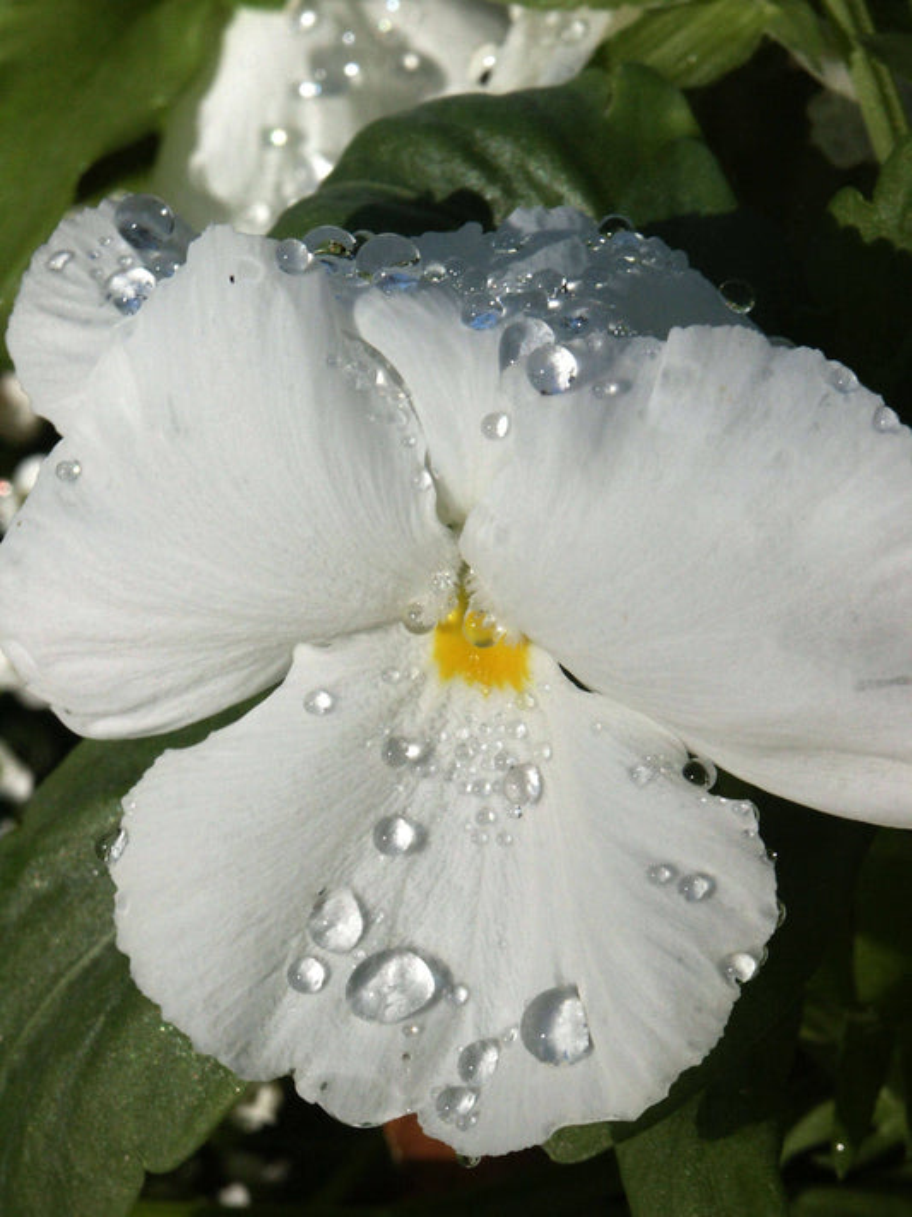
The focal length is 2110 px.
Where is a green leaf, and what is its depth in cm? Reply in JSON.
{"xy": [524, 158], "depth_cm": 12.9}
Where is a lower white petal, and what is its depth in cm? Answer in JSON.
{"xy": [442, 897], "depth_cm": 10.4}
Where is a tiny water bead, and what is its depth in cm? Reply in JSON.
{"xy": [390, 986], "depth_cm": 10.3}
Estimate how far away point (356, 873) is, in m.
0.104
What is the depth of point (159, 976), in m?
0.105
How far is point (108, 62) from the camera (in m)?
0.155
